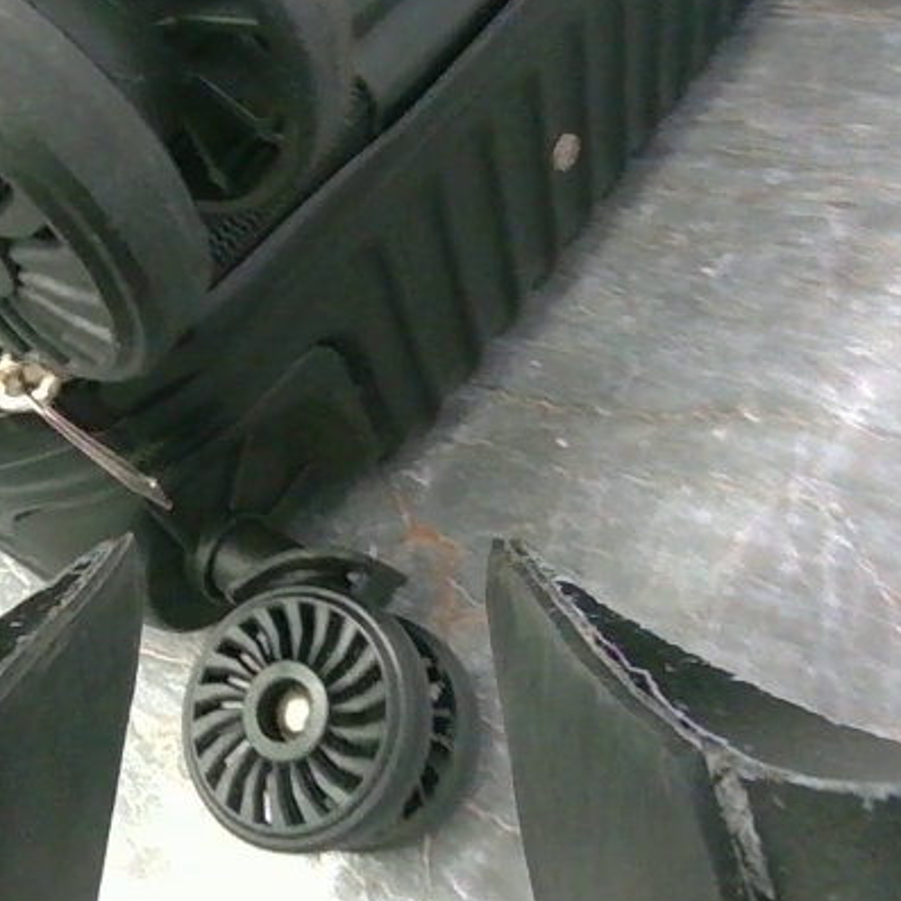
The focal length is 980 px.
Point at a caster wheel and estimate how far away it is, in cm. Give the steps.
Position in the image: (309, 713)
Endpoints: (307, 588), (307, 852)
Span in the image = 852 - 588 = 264 px
Real span: about 4.9 cm
Depth = focal length * real span / span in the image = 980 * 4.9 / 264 = 18.2 cm
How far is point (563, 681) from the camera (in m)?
0.103
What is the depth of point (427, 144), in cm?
19.7
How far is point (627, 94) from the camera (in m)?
0.267
